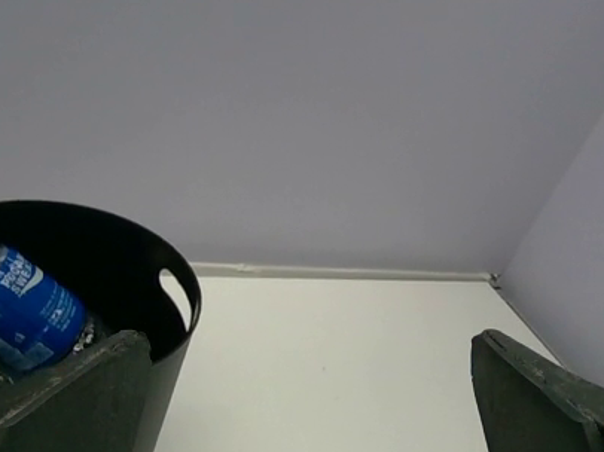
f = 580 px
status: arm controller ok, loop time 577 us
> please estimate depth for the bin @ (x=113, y=257)
19 in
> Find the real distance, not the image one, between the bin @ (x=113, y=257) and the bottle @ (x=2, y=307).
5 in
> Compute the depth of the bottle @ (x=2, y=307) in camera coordinates.
15 in
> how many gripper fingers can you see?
two
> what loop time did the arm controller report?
577 us
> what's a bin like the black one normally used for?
It's normally used for holding rubbish or other discarded items.
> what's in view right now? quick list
black bin, blue item inside it, white surface, grey walls, gripper fingers
